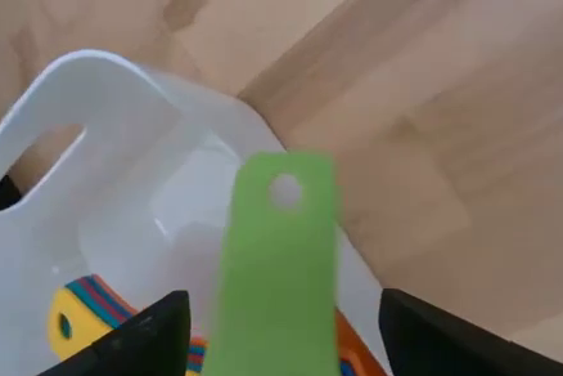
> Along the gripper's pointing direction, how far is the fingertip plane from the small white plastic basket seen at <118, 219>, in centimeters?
10.7cm
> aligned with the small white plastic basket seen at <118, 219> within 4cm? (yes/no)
No
